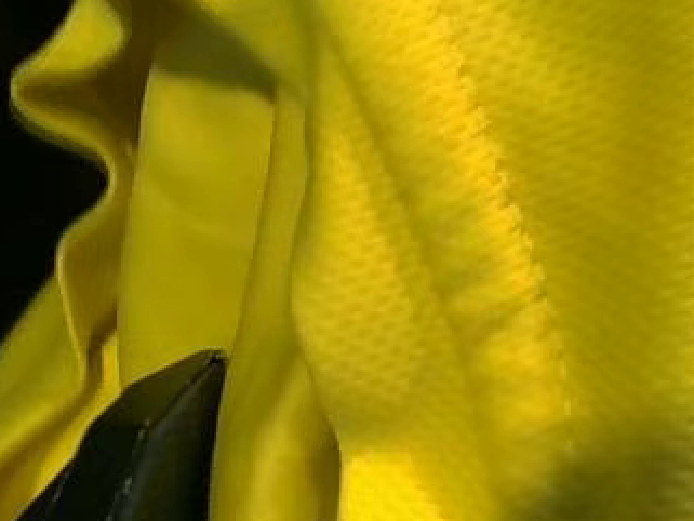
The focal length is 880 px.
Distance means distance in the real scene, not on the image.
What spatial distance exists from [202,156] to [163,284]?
0.77 inches

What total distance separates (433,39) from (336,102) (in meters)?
0.01

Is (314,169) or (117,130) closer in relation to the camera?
(314,169)

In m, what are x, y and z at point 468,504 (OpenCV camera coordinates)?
(0.010, 0.021, 0.073)

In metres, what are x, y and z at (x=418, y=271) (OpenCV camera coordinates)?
(0.006, 0.001, 0.074)

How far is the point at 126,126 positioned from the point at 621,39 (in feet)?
0.30

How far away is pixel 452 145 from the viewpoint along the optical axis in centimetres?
7.3

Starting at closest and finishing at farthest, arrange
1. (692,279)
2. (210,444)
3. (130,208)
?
(692,279), (210,444), (130,208)

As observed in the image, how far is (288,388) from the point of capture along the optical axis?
0.277 ft

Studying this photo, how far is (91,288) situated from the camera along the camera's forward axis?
14.3 centimetres

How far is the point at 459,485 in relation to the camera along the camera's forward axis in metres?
0.07

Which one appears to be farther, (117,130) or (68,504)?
(117,130)

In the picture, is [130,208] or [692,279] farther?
[130,208]

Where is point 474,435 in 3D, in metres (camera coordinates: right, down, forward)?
(0.011, 0.015, 0.073)

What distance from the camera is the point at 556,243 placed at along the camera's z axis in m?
0.07

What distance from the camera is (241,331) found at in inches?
3.86

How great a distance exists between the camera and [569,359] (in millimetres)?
71

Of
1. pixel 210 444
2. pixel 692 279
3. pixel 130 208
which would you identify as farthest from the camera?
pixel 130 208

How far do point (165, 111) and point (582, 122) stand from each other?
6.9 centimetres

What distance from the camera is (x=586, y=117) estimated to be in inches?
2.82

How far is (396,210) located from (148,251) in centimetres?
6.2

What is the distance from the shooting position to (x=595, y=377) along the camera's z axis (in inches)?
2.76
